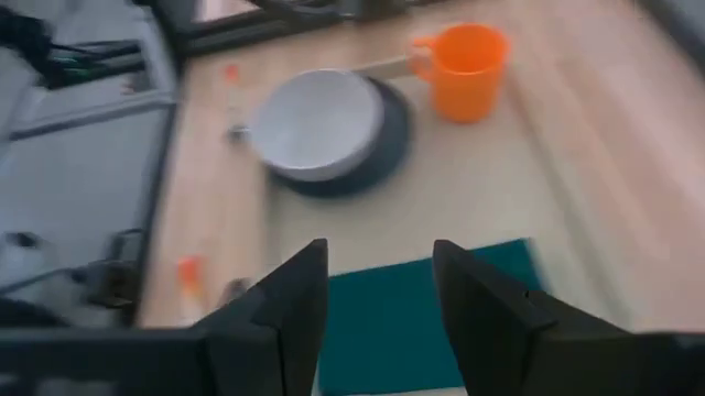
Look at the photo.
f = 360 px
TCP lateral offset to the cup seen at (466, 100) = Right by 12.7 cm
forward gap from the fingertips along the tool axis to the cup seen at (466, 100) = 34.4 cm
